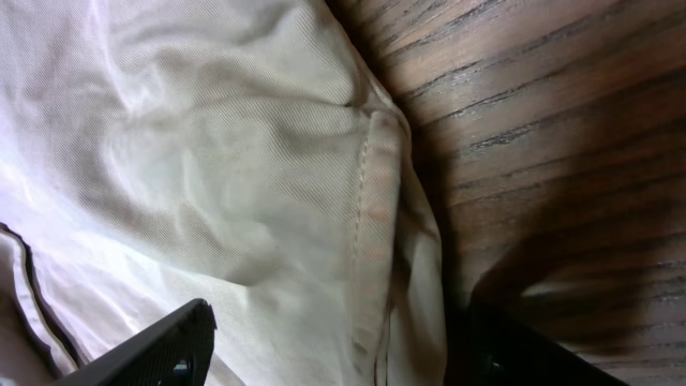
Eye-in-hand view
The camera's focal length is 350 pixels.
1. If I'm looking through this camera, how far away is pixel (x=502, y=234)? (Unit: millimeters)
89mm.
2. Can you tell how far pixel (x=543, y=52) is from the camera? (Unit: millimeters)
73mm.
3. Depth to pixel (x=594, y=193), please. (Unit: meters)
0.077m.
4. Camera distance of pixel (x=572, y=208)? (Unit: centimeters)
8.0cm.
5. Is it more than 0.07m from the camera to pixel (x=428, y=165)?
Yes.
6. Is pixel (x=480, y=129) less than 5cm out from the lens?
No.
